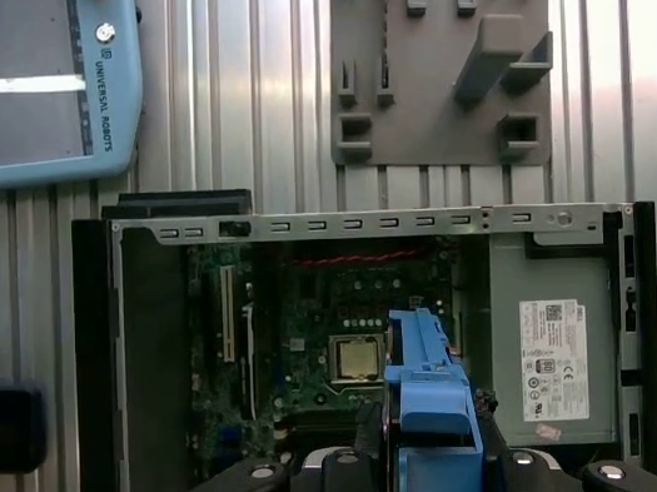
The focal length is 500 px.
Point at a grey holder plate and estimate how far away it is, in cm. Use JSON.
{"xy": [441, 38], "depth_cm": 46.3}
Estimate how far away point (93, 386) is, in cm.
30.0
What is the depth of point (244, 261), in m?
0.454
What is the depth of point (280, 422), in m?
0.444
